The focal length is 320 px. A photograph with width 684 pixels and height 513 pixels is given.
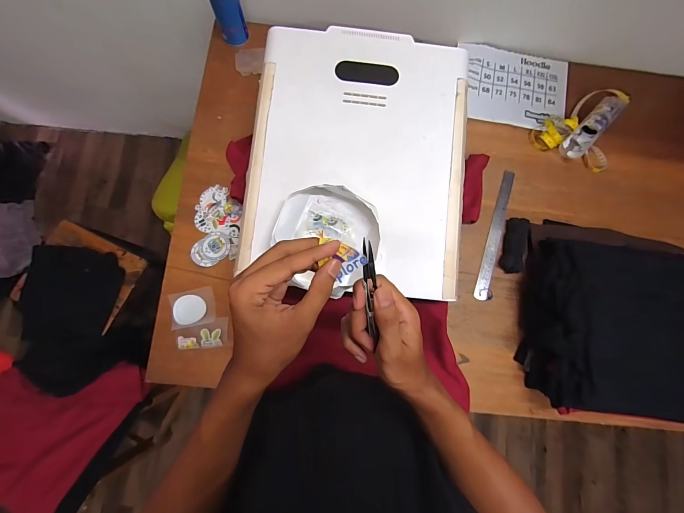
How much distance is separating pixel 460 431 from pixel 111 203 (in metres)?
1.845

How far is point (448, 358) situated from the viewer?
2.241ft

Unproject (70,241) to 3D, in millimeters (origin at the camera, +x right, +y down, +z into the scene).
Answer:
(-861, -47, 1005)

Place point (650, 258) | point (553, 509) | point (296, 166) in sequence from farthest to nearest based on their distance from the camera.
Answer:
point (553, 509), point (650, 258), point (296, 166)

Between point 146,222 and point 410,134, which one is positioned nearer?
point 410,134

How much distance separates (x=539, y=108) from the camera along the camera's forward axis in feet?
2.655

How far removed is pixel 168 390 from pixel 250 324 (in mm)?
981

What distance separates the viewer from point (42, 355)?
858 millimetres

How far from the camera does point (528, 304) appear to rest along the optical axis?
2.323 feet

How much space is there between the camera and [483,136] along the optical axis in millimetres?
772

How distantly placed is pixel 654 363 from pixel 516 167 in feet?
1.785

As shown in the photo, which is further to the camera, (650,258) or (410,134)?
(650,258)

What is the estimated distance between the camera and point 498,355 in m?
0.722

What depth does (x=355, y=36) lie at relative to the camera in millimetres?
627

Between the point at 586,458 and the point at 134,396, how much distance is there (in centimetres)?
191.0

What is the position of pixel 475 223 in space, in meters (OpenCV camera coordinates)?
(0.322, -0.080, 0.763)

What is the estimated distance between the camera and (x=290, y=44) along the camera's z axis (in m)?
0.616

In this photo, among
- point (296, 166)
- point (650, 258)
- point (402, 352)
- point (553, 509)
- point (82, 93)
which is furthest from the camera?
point (82, 93)

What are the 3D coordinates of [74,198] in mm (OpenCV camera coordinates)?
(-1315, -288, 1559)

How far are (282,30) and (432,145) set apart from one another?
14.71 inches

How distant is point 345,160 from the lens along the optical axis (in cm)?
59.2

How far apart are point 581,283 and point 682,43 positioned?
1.004 m

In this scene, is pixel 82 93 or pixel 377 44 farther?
pixel 82 93
